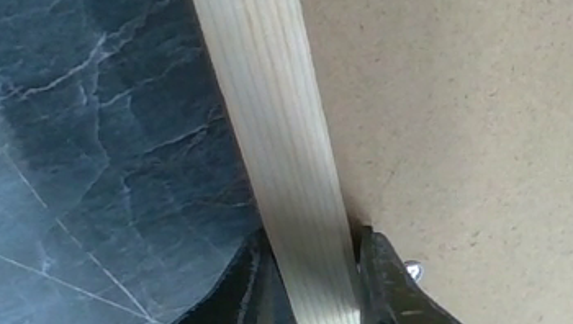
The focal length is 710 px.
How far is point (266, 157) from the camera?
0.433 ft

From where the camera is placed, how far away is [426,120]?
0.456 feet

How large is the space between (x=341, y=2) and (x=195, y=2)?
2.5 cm

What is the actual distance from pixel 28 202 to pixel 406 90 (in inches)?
2.91

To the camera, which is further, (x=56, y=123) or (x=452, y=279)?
(x=452, y=279)

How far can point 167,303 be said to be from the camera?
160 millimetres

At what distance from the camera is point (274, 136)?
13.0 cm

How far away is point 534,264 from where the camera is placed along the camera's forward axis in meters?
0.17

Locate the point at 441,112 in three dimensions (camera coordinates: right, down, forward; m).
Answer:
(0.031, -0.010, 0.139)

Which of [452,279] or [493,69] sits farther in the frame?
[452,279]

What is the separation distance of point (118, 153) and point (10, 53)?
0.087 ft

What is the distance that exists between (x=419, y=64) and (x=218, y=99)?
0.125 ft

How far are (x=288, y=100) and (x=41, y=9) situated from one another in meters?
0.04

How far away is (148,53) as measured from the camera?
12.4 cm

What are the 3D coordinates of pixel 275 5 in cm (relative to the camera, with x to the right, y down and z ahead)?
(-0.2, -2.6, 11.6)

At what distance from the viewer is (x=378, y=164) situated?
14.3 cm

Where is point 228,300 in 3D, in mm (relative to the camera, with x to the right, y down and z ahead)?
(-8, 20, 104)

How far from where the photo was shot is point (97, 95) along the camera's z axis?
0.13 meters

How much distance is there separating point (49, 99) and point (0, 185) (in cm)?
2.0

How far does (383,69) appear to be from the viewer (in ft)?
0.43
